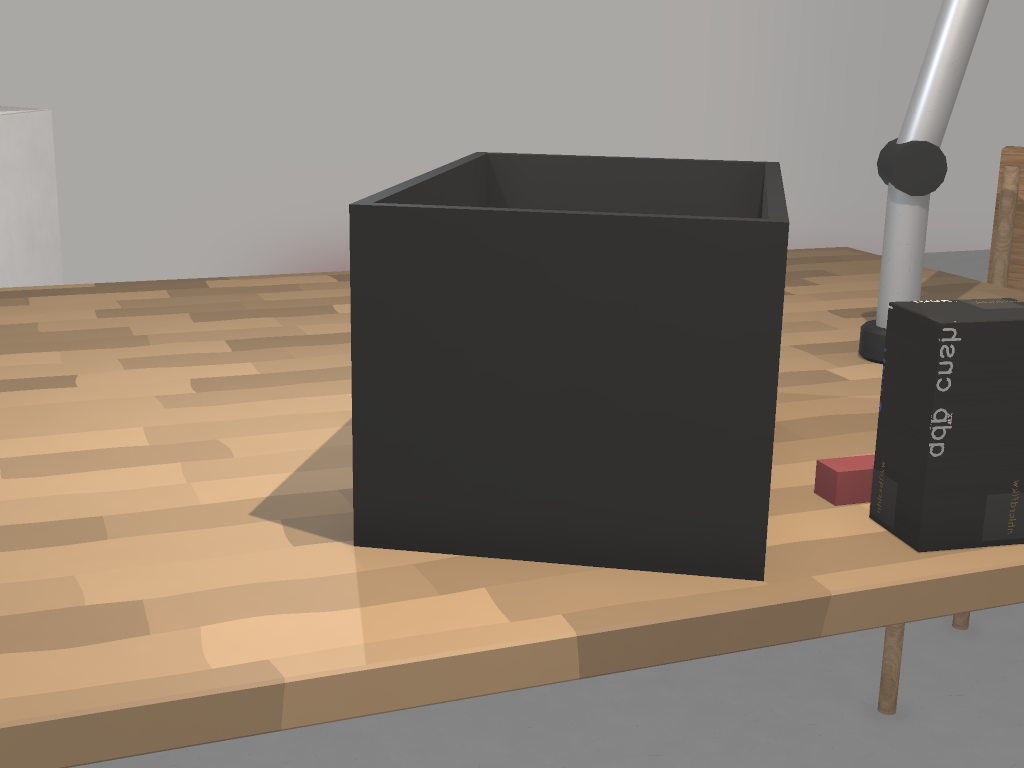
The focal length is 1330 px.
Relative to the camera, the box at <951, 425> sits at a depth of 0.843 m.
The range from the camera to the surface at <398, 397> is 0.825 m.
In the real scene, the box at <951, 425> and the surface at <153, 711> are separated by 0.511 m, point to point.
